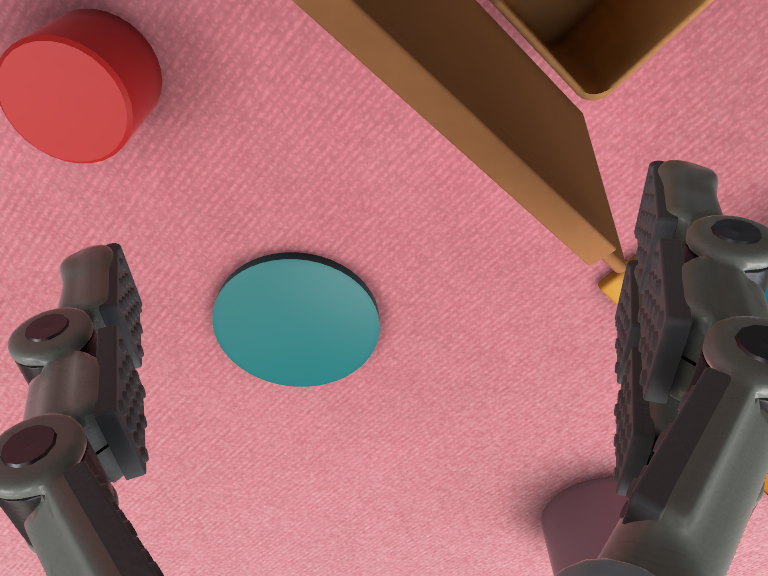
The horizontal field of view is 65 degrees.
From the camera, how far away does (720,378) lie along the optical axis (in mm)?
80

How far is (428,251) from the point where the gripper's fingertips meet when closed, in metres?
0.247

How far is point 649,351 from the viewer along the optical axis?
3.87 inches

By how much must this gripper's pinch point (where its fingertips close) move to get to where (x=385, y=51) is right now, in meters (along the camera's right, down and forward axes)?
(0.001, -0.050, 0.001)

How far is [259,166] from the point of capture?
35.3cm

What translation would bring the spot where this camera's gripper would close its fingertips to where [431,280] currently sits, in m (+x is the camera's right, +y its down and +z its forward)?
(0.033, 0.002, 0.259)

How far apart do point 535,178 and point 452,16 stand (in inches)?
2.66

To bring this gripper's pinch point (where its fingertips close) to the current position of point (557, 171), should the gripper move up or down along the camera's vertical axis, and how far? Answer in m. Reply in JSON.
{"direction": "up", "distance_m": 0.029}

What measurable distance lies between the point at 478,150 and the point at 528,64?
0.301ft

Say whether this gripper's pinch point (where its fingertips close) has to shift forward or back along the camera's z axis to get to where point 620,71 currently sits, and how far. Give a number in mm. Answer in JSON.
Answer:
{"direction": "forward", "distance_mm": 103}

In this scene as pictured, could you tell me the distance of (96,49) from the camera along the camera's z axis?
26.8 cm

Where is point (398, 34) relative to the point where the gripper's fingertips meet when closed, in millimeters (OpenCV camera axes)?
(5, -55, 3)

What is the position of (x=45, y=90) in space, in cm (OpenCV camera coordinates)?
(-15.2, -8.9, 27.3)

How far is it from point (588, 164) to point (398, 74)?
0.322ft

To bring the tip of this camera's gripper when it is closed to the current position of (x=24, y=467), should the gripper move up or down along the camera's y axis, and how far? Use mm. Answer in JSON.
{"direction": "down", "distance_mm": 33}

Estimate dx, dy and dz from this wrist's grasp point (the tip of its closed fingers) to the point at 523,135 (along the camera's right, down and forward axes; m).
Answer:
(0.043, -0.039, 0.037)

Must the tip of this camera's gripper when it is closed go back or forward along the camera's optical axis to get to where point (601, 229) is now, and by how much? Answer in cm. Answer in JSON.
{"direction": "forward", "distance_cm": 3.6}

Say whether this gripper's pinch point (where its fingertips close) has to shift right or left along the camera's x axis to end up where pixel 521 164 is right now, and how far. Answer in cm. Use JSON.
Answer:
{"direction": "right", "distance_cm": 3.8}

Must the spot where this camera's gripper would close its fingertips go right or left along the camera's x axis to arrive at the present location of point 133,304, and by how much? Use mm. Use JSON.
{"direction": "left", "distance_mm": 57}

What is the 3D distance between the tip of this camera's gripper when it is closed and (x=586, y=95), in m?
0.153
